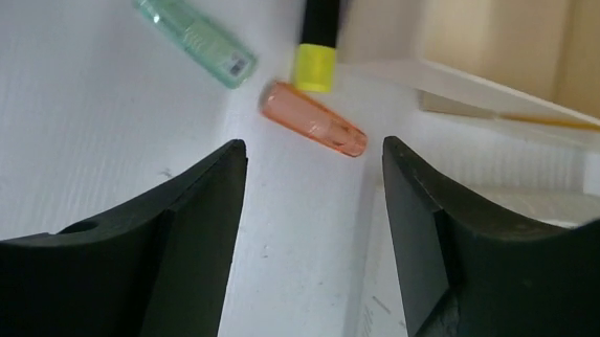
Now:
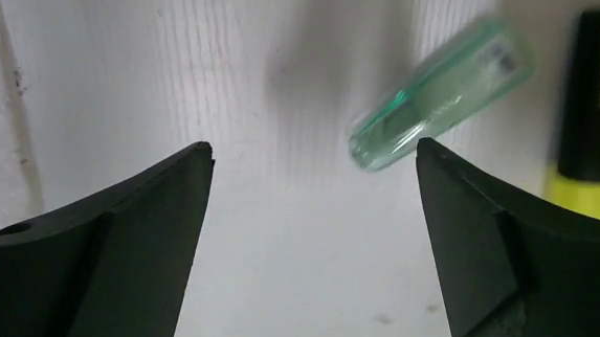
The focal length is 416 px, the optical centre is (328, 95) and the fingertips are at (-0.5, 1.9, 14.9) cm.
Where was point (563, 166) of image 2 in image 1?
[304, 38]
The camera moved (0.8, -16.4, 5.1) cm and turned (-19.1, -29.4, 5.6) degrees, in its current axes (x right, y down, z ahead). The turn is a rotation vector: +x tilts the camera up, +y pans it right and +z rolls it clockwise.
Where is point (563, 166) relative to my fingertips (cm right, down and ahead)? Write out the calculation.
Match in image 1: (304, 38)
Lens distortion: small
Corrected for the turn = (304, 38) rotated by (19.1, 29.4, -5.6) degrees = (529, -145)
Parallax in y = -145 - 166 = -311 px
Pixels from centre = -145 - 95 = -240 px
Depth = (focal length · move down - pixels from centre · move ahead) / parallax = (416 · (-16.4) - (-240) · 5.1) / (-311) = (-6822.4 - (-1224)) / (-311) = -5598.4 / (-311) = 18.0 cm
Right of the camera ≈ 10.3 cm
Down from the camera ≈ 3.2 cm
From the fingertips = (right, down, depth) - fingertips = (10.3, 3.2, 18.0) - (-0.5, 1.9, 14.9) = (10.8, 1.3, 3.1) cm
Would closing now pinch that exact spot? no
